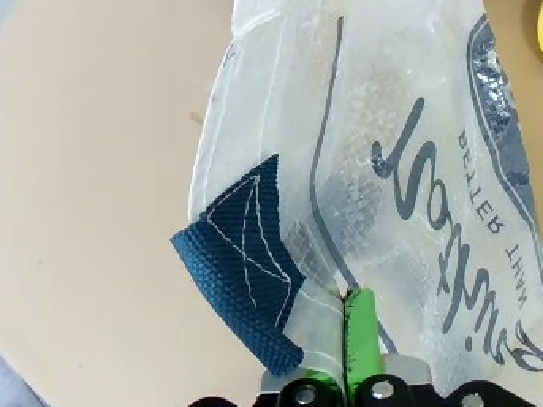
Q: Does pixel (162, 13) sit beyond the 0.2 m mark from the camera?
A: Yes
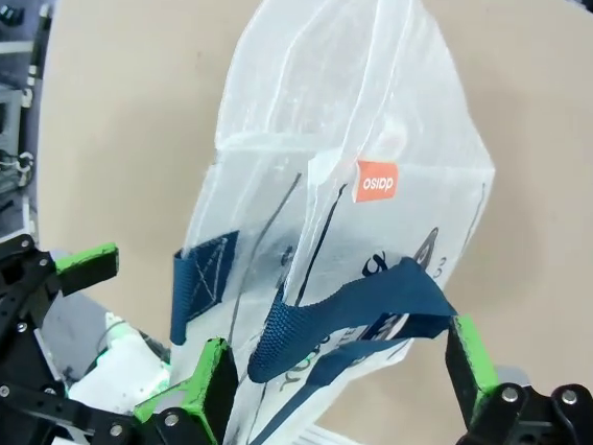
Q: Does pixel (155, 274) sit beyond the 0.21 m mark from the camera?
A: Yes
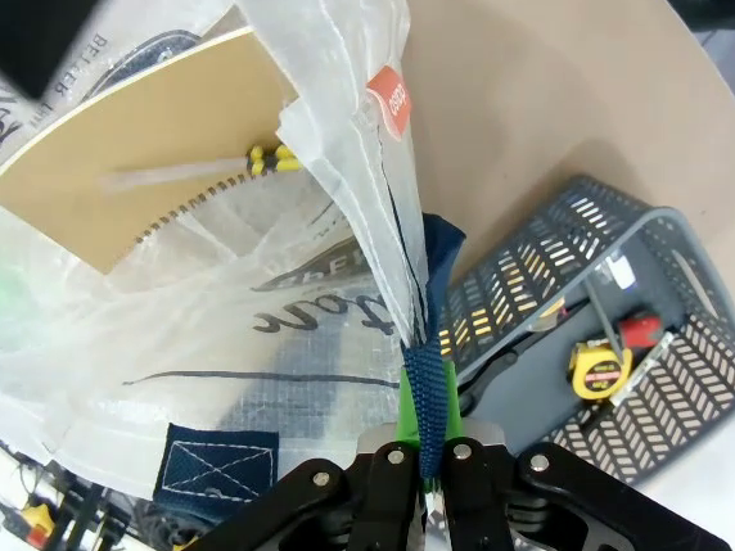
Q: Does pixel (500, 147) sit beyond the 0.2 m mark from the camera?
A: Yes
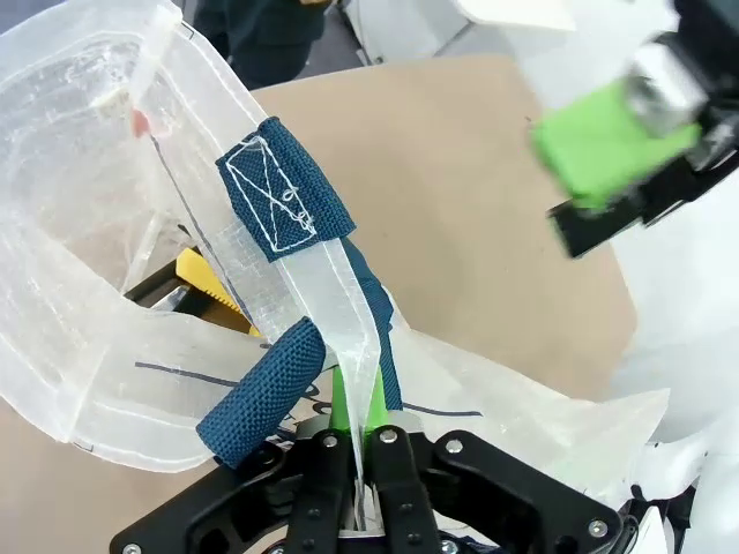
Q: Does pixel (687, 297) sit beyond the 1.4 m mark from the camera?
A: No
